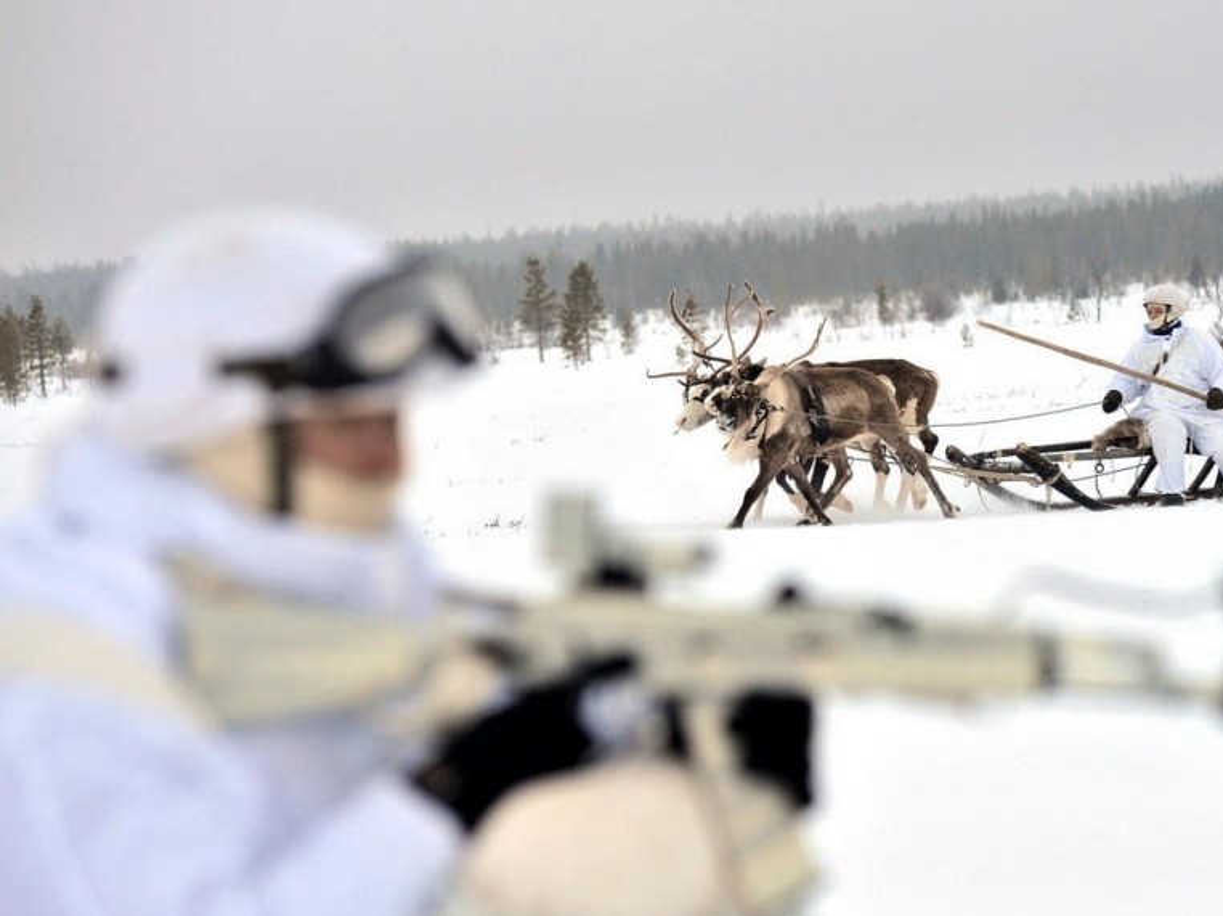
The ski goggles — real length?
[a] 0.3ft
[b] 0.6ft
b
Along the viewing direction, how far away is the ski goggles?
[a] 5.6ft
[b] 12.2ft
a
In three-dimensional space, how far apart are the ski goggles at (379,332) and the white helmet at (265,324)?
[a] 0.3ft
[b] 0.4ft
a
